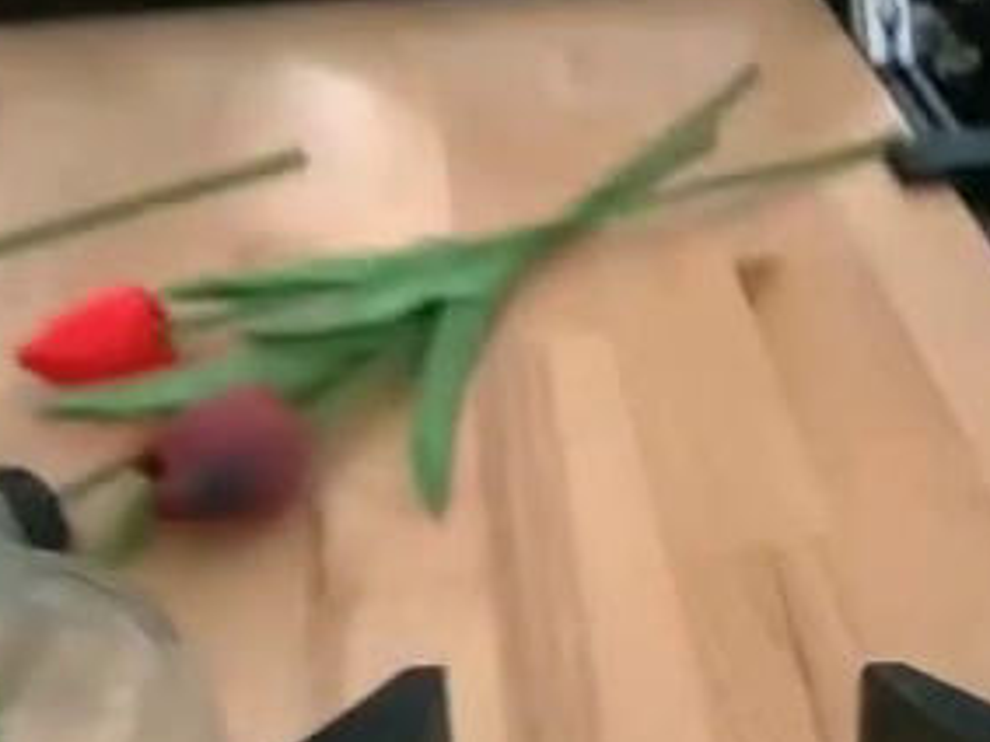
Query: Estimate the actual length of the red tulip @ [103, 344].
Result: approx. 46 millimetres
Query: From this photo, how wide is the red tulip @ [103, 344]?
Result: approx. 26 millimetres
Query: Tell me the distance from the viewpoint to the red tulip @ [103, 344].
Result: approx. 334 millimetres
